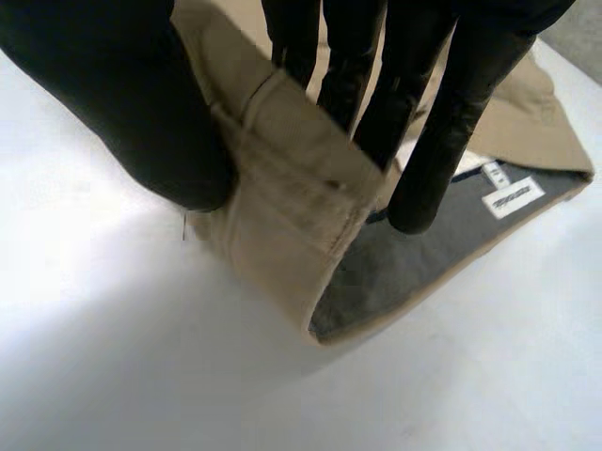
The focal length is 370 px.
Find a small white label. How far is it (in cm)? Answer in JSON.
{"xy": [509, 199], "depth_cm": 24.1}
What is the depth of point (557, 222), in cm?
25.5
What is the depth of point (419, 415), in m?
0.141
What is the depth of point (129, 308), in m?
0.128
